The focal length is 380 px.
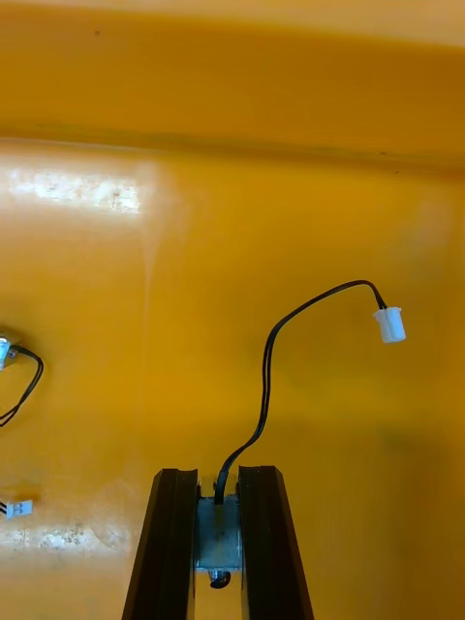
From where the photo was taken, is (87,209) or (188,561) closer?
(188,561)

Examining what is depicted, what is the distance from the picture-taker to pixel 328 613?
0.154 meters

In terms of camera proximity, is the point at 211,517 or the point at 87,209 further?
the point at 87,209

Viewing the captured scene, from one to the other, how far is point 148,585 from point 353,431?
0.099 m

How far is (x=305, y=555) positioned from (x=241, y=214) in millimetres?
135

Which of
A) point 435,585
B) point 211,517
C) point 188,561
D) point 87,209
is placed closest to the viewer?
point 188,561

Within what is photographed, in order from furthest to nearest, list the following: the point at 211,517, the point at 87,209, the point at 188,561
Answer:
the point at 87,209
the point at 211,517
the point at 188,561

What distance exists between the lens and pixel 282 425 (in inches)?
5.60

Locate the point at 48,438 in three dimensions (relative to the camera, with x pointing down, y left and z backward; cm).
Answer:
(5.0, 6.4, -13.8)

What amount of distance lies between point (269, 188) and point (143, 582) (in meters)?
0.114

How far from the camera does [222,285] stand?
13.4 centimetres

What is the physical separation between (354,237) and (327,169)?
1.01 inches

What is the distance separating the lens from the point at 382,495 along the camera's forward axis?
14.8 cm

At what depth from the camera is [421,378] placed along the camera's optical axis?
0.469 ft

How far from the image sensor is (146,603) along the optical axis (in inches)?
2.53

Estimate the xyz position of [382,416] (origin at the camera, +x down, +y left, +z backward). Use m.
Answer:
(0.044, -0.060, -0.144)

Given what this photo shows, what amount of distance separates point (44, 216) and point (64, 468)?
0.091m

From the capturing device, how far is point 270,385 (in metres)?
0.140

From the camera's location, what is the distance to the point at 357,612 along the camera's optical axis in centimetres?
15.5

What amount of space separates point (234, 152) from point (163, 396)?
0.089 metres

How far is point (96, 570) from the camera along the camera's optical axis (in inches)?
5.74

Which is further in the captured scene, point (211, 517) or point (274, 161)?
point (274, 161)

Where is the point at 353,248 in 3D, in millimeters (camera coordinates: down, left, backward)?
(-19, -46, -135)
